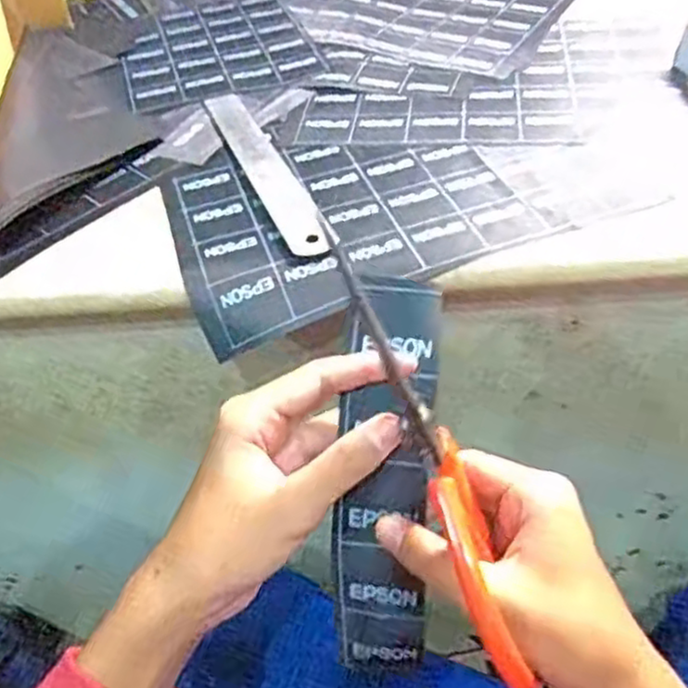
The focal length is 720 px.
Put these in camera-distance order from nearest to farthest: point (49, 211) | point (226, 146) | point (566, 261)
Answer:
point (566, 261)
point (49, 211)
point (226, 146)

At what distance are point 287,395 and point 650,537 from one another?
0.512m

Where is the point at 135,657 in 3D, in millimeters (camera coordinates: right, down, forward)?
(-85, 129, 297)

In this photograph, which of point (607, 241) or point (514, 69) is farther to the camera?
point (514, 69)

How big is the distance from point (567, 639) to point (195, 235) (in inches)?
12.21

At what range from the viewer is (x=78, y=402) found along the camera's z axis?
1.800 feet

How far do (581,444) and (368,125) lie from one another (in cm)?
30.9

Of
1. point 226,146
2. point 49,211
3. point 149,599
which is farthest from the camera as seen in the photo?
point 226,146

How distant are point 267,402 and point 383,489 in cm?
6.9

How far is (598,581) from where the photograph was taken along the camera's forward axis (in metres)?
0.301

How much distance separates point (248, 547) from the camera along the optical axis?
304 mm

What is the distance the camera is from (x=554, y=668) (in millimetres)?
284

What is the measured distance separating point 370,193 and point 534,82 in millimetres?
188

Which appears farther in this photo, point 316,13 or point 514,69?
point 316,13

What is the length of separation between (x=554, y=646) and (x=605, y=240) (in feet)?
0.760

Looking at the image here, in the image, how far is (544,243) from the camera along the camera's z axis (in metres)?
0.420

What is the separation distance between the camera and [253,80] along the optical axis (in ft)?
1.963

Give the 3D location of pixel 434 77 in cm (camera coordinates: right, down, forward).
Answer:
(7.2, -21.3, 57.8)

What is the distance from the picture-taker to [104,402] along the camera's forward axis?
21.56 inches

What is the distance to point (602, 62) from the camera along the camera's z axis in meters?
0.577

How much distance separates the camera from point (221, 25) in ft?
2.223

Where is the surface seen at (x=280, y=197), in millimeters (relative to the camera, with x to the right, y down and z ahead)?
(-42, -97, 475)

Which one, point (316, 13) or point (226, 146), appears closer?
point (226, 146)
